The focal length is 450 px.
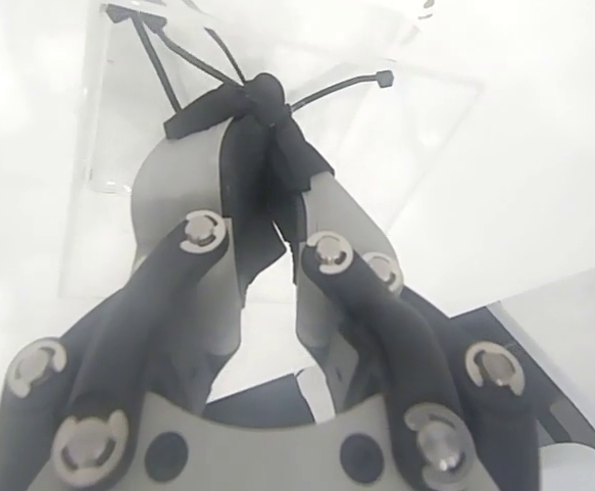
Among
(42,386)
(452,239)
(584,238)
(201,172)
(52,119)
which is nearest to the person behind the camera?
(42,386)

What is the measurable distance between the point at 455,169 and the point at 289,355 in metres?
0.151

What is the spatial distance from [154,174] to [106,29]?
1.97 inches

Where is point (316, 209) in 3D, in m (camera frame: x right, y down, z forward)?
(0.004, -0.010, 0.105)

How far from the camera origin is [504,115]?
0.180 metres

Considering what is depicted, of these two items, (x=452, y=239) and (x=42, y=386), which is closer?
(x=42, y=386)

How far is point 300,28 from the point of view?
0.131 meters

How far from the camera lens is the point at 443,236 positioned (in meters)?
0.234

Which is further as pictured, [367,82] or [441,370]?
[367,82]

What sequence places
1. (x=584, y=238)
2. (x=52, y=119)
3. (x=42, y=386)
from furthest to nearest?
(x=584, y=238), (x=52, y=119), (x=42, y=386)

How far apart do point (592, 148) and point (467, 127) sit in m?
0.070

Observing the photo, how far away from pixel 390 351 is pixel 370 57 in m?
0.104

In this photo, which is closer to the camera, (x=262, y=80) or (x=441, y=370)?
(x=441, y=370)

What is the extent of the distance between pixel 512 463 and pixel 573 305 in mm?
2184

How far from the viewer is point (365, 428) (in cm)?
7.3

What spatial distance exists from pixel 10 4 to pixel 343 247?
0.108 m

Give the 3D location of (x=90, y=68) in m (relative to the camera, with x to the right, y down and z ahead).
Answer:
(-0.063, -0.054, 0.126)

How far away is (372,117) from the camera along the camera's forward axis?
166mm

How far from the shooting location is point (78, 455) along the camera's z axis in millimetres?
65

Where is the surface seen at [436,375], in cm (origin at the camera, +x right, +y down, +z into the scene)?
(2.0, 1.8, 7.7)

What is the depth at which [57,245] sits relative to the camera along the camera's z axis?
180mm

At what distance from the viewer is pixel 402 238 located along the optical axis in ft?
0.748

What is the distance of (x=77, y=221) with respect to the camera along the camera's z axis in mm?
173
